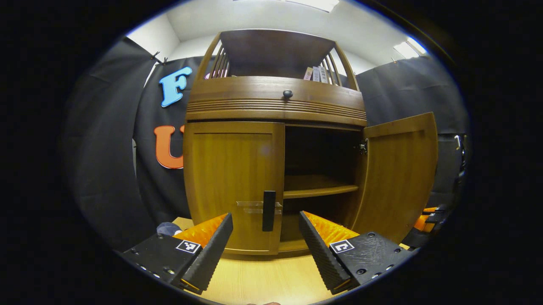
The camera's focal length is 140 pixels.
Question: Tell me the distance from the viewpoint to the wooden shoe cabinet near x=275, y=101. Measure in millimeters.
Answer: Around 326 millimeters

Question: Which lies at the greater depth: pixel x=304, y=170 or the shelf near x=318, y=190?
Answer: Pixel x=304, y=170

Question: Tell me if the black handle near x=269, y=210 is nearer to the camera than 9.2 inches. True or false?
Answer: False

